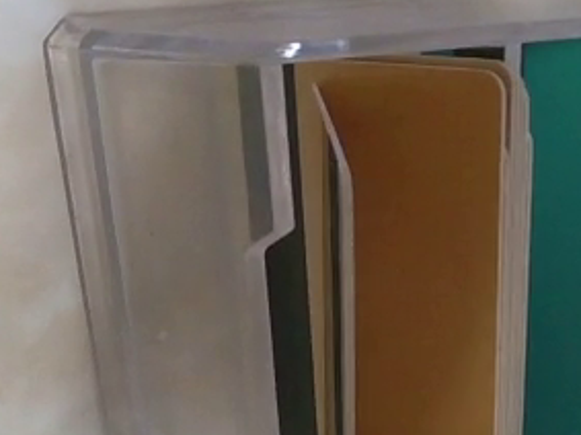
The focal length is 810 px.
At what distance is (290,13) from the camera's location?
0.142 metres

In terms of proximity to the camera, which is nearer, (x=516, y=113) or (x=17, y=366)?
(x=516, y=113)

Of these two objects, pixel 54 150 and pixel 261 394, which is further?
pixel 261 394

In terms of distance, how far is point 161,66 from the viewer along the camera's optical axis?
13.5cm

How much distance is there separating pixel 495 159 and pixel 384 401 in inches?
1.68

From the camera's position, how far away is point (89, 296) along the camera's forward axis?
0.464 ft

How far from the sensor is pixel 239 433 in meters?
0.162

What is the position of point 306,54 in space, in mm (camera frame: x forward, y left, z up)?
(117, -3, 23)

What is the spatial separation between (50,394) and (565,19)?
0.348 feet

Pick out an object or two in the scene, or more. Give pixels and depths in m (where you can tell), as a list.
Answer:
- gold card [419, 292]: 0.114 m
- thin card [341, 331]

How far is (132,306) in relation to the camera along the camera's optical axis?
0.476 ft

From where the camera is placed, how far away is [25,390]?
0.142m

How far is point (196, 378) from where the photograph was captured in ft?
0.506

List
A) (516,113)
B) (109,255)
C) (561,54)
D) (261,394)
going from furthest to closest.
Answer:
1. (261,394)
2. (109,255)
3. (561,54)
4. (516,113)

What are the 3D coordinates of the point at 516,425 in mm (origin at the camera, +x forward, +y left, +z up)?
(120, -34, -32)

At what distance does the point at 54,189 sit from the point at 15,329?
25mm

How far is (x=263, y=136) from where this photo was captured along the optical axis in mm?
146
